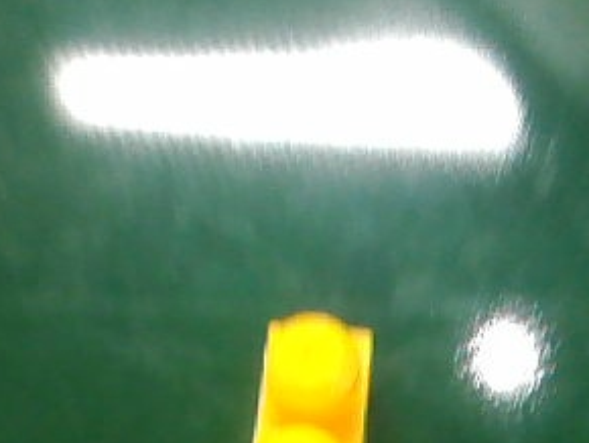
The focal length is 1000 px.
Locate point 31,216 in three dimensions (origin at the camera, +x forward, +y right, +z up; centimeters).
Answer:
(36.5, -9.4, 0.1)

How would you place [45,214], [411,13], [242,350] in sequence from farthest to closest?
[411,13], [45,214], [242,350]

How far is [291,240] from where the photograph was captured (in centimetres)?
35.4

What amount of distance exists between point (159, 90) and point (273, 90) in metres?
0.04

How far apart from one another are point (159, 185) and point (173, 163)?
10mm

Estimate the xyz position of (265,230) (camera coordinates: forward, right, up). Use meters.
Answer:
(0.356, -0.010, -0.003)

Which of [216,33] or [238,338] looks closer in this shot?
[238,338]

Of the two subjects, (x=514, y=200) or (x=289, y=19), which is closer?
(x=514, y=200)

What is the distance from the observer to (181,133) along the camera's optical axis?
0.38 meters

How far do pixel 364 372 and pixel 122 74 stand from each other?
6.56 inches

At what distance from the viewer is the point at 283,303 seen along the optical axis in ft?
1.13

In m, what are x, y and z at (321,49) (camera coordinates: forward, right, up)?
(0.390, 0.011, 0.066)

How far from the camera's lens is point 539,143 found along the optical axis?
1.201 feet

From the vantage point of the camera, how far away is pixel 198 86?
385mm

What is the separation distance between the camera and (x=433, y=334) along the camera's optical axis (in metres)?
0.34

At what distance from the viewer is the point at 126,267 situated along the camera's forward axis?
0.35 meters

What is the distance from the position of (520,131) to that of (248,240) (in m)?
0.11

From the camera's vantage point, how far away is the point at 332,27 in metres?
0.40

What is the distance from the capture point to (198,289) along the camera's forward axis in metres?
0.35

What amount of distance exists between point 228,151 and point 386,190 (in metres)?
0.06

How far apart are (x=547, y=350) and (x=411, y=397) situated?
49mm

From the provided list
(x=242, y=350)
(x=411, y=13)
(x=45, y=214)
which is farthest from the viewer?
(x=411, y=13)

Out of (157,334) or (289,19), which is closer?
(157,334)
